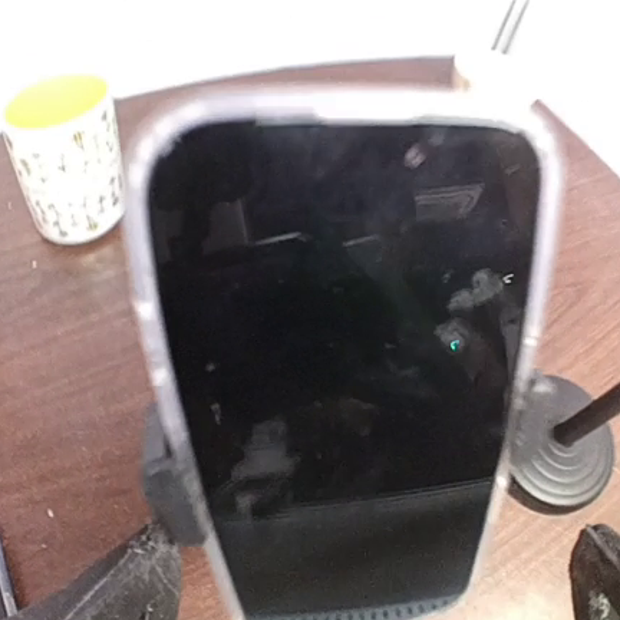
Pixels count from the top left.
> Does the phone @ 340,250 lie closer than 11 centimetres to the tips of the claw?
yep
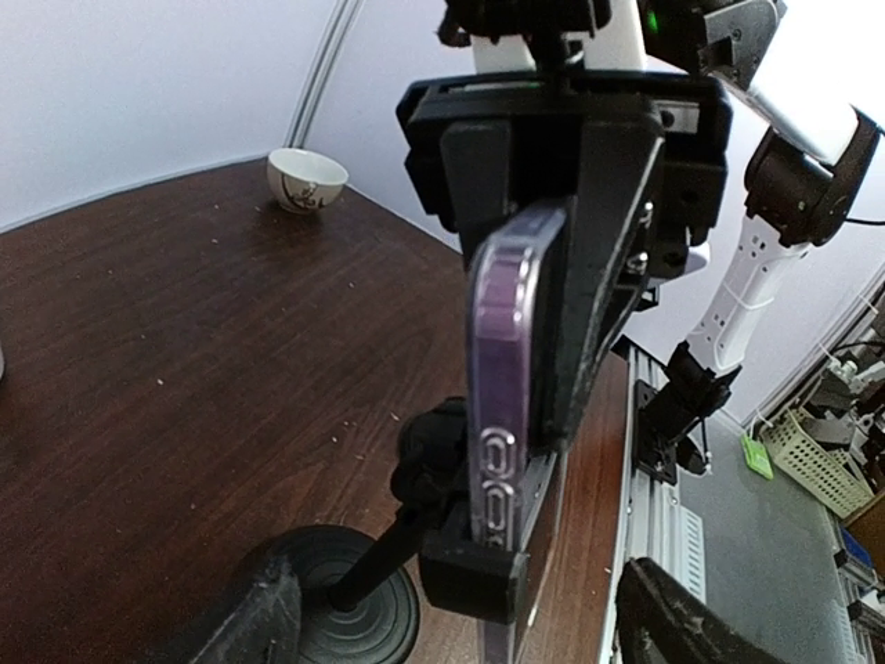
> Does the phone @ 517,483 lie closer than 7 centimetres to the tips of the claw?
yep
